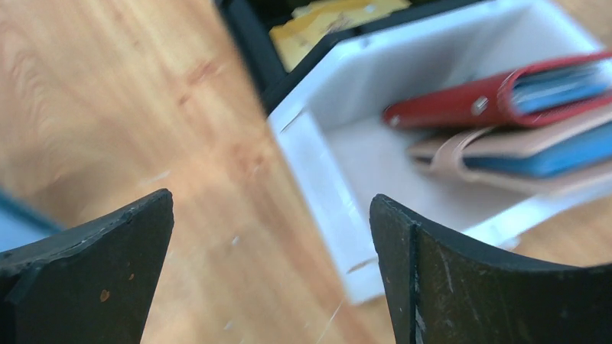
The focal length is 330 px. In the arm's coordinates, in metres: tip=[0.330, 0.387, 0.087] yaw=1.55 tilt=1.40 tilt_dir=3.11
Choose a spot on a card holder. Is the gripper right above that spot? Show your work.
Card holder: pixel (480, 103)
Spot straight below the gripper: (270, 239)
Gap right in the image ≈ 0.098 m
Gap up in the image ≈ 0.040 m
Image right, in the arm's axes = (cos(yaw), sin(yaw)) = (cos(1.55), sin(1.55)) = (0.021, 1.000)
Image up, in the arm's axes = (-sin(yaw), cos(yaw)) = (-1.000, 0.021)
Move = gap right · image right + gap up · image up = 0.098 · (0.021, 1.000) + 0.040 · (-1.000, 0.021) = (-0.038, 0.099) m
Goal = tip + move = (0.330, 0.387) + (-0.038, 0.099) = (0.292, 0.486) m
Length of the move = √((-0.038)² + 0.099²) = 0.106 m
Lined up (within 0.02 m)? 0.106 ≥ 0.02, so no
